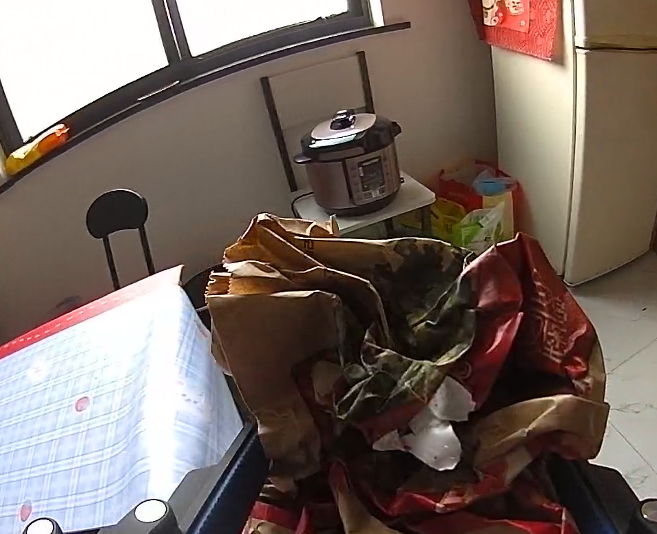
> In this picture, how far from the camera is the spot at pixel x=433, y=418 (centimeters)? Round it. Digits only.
8
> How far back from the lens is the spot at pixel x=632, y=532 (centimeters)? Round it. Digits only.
5
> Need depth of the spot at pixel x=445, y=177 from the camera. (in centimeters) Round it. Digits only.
165
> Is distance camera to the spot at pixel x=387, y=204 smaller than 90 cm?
no
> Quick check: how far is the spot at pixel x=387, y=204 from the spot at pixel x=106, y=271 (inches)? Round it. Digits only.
41
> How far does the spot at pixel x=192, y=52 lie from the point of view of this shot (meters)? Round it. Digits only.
1.32
